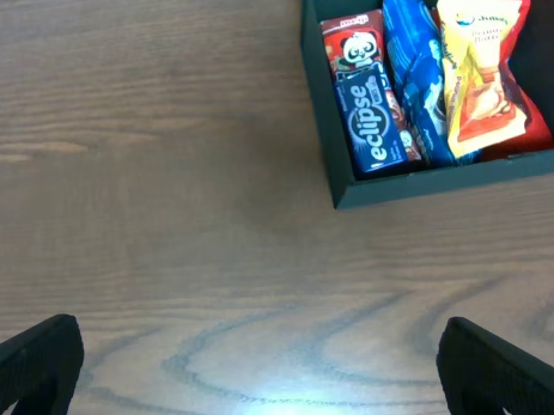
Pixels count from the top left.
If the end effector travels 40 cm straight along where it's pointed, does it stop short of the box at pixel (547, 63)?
no
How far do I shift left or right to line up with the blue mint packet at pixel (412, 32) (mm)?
Probably 129 mm right.
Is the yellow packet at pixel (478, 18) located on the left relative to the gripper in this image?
no
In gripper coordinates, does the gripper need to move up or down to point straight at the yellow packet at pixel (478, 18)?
Shift up.
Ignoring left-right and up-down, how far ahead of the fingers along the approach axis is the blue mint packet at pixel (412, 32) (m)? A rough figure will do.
0.28 m along the approach axis.
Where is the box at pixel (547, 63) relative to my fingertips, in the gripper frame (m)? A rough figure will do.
The gripper should go 0.25 m right, 0.03 m up and 0.28 m forward.
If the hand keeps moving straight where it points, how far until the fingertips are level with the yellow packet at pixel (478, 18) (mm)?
246 mm in the pointing direction.
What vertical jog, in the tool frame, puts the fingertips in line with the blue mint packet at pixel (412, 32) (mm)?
The gripper should go 56 mm up.
